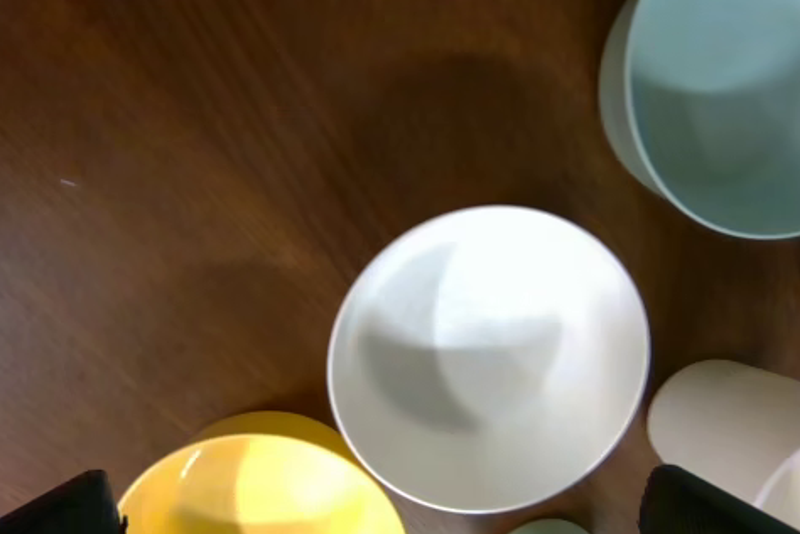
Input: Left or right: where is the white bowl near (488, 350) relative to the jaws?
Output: Right
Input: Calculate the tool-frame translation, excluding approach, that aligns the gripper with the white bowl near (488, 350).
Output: Right 4.6 cm, down 5.6 cm
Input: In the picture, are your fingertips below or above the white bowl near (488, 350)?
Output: Below
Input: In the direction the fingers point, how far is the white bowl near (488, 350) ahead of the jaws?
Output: 14.4 cm
